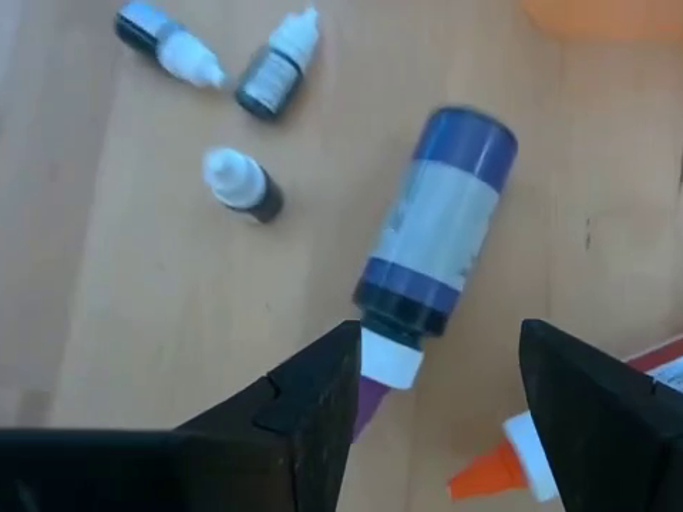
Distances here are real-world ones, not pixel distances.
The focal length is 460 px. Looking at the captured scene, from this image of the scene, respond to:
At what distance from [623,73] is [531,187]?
64 mm

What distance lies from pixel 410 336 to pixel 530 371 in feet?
0.191

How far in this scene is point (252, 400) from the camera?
0.223ft

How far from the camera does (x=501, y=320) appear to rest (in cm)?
17.1

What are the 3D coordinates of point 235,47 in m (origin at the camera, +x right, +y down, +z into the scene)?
(-0.044, -0.088, 0.201)

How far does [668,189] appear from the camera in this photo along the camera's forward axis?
6.75 inches

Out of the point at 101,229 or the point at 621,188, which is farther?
the point at 101,229

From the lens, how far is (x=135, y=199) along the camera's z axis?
0.195m

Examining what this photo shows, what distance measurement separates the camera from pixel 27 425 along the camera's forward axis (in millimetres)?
184

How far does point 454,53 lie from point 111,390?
192 millimetres

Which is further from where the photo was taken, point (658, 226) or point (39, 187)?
point (39, 187)

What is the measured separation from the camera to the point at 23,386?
0.187 m

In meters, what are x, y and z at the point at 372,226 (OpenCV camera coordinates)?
(0.013, -0.011, 0.182)

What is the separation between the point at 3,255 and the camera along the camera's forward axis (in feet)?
0.645

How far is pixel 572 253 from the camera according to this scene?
172mm

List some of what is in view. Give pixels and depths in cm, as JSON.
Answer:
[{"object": "purple food coloring bottle", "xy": [440, 228], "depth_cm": 14.7}]

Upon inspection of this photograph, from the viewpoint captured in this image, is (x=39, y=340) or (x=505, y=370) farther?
(x=39, y=340)

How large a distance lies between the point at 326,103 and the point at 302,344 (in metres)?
0.099
